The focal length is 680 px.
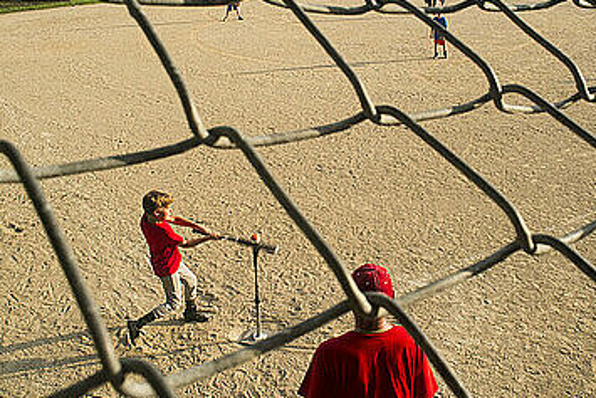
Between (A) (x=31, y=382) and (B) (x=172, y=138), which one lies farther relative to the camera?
(B) (x=172, y=138)

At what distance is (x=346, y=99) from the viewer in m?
10.1

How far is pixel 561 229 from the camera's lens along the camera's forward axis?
5471 mm

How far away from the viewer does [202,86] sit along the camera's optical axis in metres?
11.1

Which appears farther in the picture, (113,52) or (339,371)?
(113,52)

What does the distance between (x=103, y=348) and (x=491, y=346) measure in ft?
12.1

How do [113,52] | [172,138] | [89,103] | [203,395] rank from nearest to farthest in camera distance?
[203,395] → [172,138] → [89,103] → [113,52]

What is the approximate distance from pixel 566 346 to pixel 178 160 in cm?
471

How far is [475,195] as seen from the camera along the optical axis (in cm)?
630

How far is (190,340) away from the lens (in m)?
4.38

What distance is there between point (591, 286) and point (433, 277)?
3.59ft

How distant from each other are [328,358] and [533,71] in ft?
33.6

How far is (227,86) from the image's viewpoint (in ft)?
36.4

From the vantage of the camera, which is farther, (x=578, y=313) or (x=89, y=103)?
(x=89, y=103)

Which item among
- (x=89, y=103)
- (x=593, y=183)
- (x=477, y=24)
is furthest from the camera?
(x=477, y=24)

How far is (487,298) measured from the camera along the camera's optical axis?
460 centimetres

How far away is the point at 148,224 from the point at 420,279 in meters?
1.93

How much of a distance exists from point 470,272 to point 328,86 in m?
9.98

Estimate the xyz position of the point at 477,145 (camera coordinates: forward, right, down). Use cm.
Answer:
(781, 211, -63)

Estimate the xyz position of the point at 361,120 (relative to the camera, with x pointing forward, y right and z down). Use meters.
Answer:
(1.36, 0.13, -0.16)

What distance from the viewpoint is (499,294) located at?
183 inches

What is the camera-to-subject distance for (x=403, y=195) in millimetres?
6326

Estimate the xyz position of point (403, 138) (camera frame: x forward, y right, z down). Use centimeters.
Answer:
(791, 125, -71)
